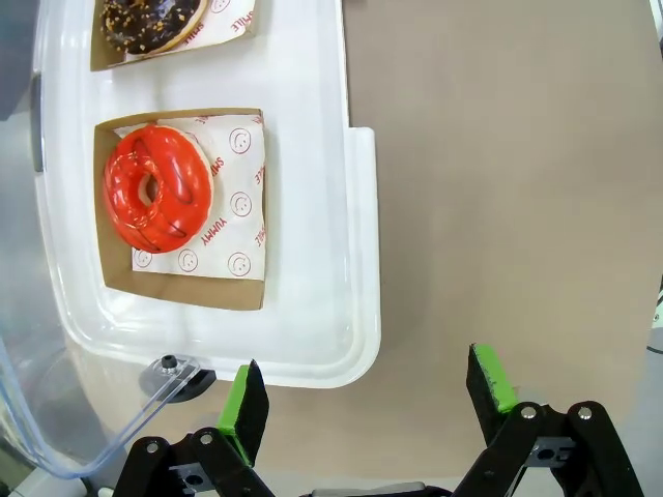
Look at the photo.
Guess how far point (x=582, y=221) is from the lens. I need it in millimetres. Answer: 230 millimetres
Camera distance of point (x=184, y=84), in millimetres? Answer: 244 millimetres
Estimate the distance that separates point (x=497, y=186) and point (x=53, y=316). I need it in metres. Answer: 0.429 metres
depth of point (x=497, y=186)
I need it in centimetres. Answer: 23.6 centimetres
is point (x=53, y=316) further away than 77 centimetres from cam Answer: no
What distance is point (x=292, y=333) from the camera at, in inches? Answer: 10.8 inches
